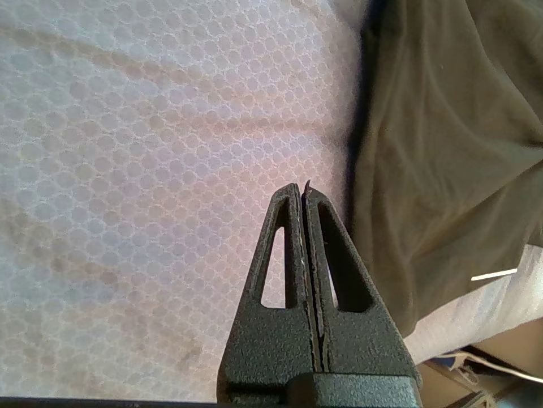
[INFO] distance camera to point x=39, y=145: 14 cm
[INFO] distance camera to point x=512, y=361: 118 cm
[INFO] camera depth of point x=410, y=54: 25 cm
